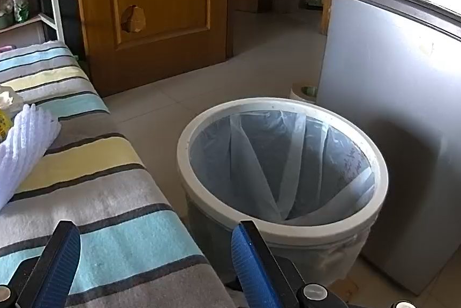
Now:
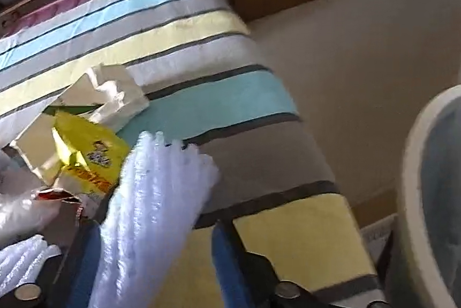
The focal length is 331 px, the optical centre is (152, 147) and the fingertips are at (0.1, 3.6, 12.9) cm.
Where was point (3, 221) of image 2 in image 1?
out of view
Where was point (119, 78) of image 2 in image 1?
[10, 90]
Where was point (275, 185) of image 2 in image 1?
[90, 135]
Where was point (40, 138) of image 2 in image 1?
out of view
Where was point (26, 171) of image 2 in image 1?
out of view
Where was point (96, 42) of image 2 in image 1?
out of view
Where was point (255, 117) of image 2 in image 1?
[83, 112]
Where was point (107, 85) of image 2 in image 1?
[3, 93]
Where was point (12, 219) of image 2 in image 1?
out of view
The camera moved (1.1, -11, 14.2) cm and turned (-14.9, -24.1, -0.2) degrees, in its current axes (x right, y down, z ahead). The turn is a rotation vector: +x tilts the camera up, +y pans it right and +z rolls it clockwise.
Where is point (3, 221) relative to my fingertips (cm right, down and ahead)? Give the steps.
In image 1: out of view, so can't triangulate
Depth by eye ~ 16.5 cm
Right of the camera ~ -8.2 cm
Down from the camera ~ 4.1 cm
From the fingertips = (right, down, depth) - fingertips = (-8.2, 4.1, 16.5) - (0.1, 3.6, 12.9) = (-8.3, 0.5, 3.6) cm
Between the fingers? no
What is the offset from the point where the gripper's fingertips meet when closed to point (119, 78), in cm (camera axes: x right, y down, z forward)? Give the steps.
In image 1: (10, 90)
Lens distortion: significant, but it mostly cancels in the depth
With the camera's turn undone = (10, 90) rotated by (14.9, 24.1, 0.2) degrees = (153, 3)
Shift in y = 3 - 78 = -75 px
Pixels from centre = 3 - 147 = -144 px
Depth = (focal length * move down - pixels from centre * move ahead) / shift = (331 * (-11) - (-144) * 14.2) / (-75) = (-3641 - (-2044.8)) / (-75) = -1596.2 / (-75) = 21.3 cm
Right of the camera = (x - centre x) * depth / focal length = (119 - 152) * 21.3 / 331 = -2.1 cm
Down from the camera = (y - centre y) * depth / focal length = (78 - 147) * 21.3 / 331 = -4.4 cm
From the fingertips = (right, down, depth) - fingertips = (-2.1, -4.4, 21.3) - (0.1, 3.6, 12.9) = (-2.2, -8.0, 8.4) cm
Between the fingers? no
